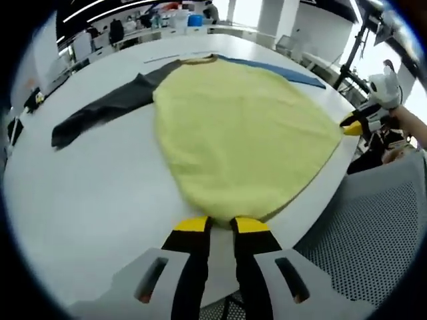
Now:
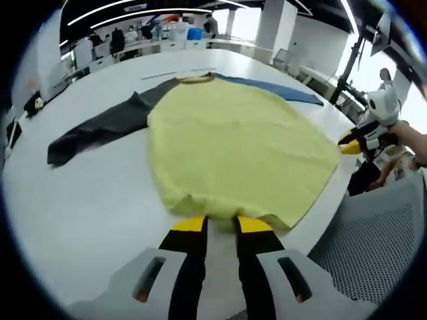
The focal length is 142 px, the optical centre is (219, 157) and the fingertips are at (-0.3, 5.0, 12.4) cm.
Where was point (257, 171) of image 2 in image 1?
[262, 141]
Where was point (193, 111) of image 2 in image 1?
[198, 87]
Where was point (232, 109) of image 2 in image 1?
[236, 86]
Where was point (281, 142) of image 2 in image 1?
[284, 116]
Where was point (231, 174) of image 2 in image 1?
[238, 142]
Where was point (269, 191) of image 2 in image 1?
[275, 159]
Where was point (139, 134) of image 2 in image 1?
[145, 109]
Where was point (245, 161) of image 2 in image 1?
[251, 131]
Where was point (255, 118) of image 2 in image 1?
[258, 94]
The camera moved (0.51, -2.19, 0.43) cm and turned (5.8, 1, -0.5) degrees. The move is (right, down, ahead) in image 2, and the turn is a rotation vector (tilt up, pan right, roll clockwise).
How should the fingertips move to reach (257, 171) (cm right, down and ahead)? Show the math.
Match in image 1: (262, 141)
Lens distortion: too large to triangulate
Estimated depth ≈ 18.7 cm
Right of the camera = (x - centre x) · depth / focal length = (257 - 219) · 18.7 / 142 = 5.0 cm
Down from the camera = (y - centre y) · depth / focal length = (171 - 157) · 18.7 / 142 = 1.8 cm
Offset = (right, down, depth) - fingertips = (5.0, 1.8, 18.7) - (-0.3, 5.0, 12.4) = (5.3, -3.2, 6.3) cm
Would the fingertips close on that exact spot? no
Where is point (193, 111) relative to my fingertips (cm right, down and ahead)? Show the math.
Match in image 1: (198, 87)
Lens distortion: small
Without the rotation = (198, 87) rotated by (-5.8, -1, 0.5) degrees = (197, 104)
Disparity in y = 104 - 111 = -7 px, too small to triangulate
Estimated depth ≈ 25.9 cm
Right of the camera ≈ -5.0 cm
Down from the camera ≈ -9.0 cm
Offset = (right, down, depth) - fingertips = (-5.0, -9.0, 25.9) - (-0.3, 5.0, 12.4) = (-4.7, -14.0, 13.5) cm
Would the fingertips close on that exact spot? no
